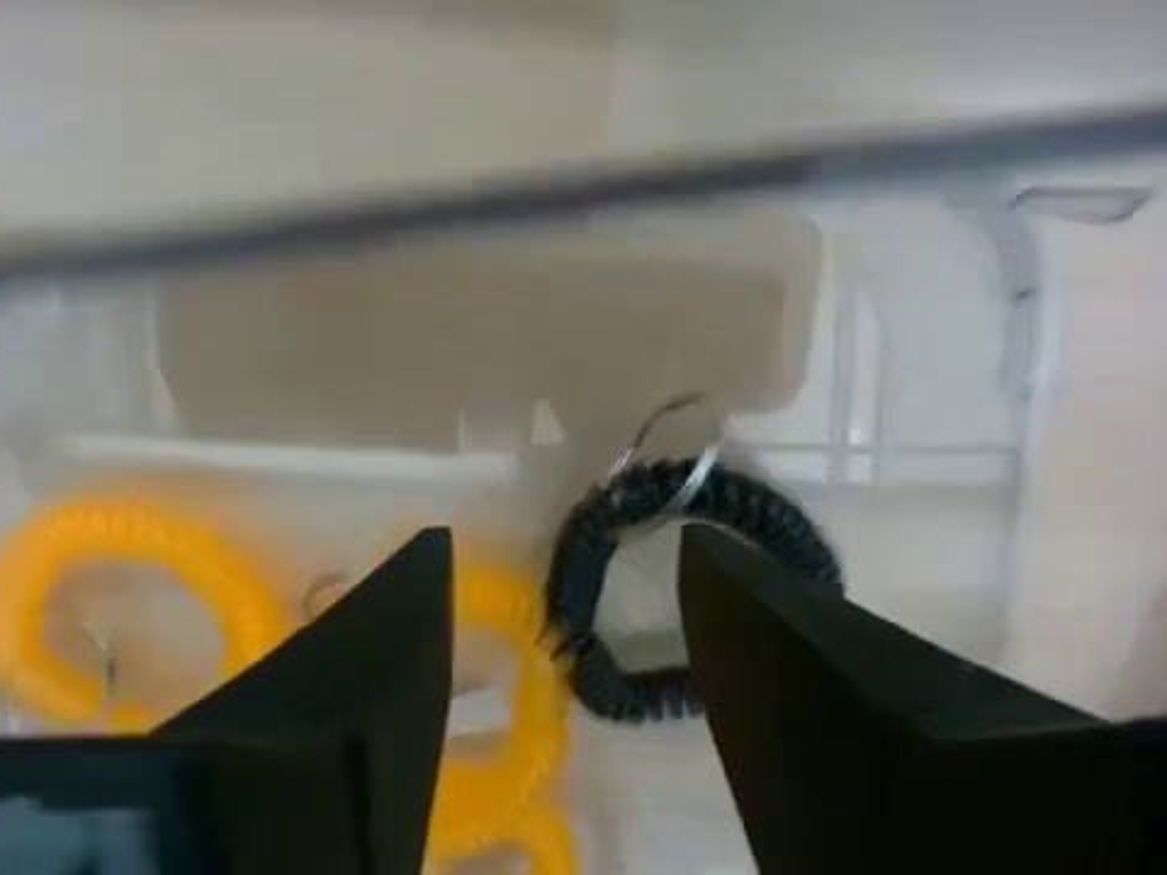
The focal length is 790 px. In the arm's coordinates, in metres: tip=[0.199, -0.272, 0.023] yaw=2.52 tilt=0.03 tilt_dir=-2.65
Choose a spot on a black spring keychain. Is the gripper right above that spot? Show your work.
Black spring keychain: pixel (669, 487)
Spot straight below the gripper: (563, 473)
Offset right in the image ≈ 0.020 m
Offset up in the image ≈ -0.003 m
Image right, in the arm's axes = (cos(yaw), sin(yaw)) = (cos(2.52), sin(2.52)) = (-0.813, 0.582)
Image up, in the arm's axes = (-sin(yaw), cos(yaw)) = (-0.582, -0.813)
Move = offset right × image right + offset up × image up = 0.020 × (-0.813, 0.582) + (-0.003) × (-0.582, -0.813) = (-0.015, 0.014) m
New position = tip + move = (0.199, -0.272) + (-0.015, 0.014) = (0.184, -0.258) m
Distance to move = √((-0.015)² + 0.014²) = 0.021 m
Lined up (within 0.02 m)? 0.021 ≥ 0.02, so no
